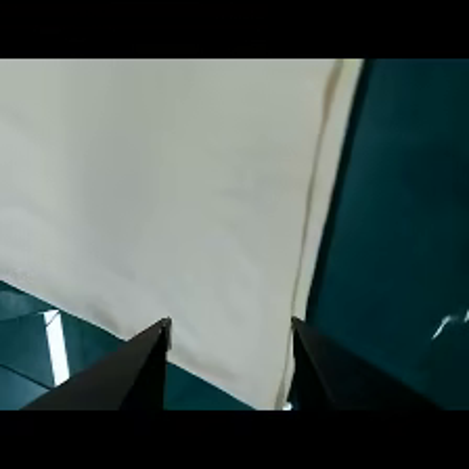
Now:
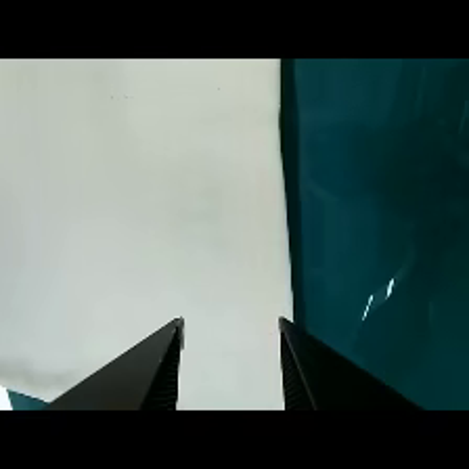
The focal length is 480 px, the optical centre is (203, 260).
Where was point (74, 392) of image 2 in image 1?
on the gripper
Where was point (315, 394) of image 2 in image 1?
on the gripper
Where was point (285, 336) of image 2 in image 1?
on the gripper
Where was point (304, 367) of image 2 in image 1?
on the gripper
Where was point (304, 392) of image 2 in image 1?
on the gripper
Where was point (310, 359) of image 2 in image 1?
on the gripper
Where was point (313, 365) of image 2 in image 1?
on the gripper
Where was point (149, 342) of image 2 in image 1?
on the gripper
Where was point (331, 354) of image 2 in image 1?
on the gripper
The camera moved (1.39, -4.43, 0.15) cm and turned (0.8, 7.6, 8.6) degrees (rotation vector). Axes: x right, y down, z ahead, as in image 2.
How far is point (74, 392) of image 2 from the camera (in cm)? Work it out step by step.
In image 1: it moves with the camera, so can't triangulate
Estimated depth ≈ 11.2 cm
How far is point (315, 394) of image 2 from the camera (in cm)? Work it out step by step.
In image 1: it moves with the camera, so can't triangulate
Estimated depth ≈ 11.8 cm
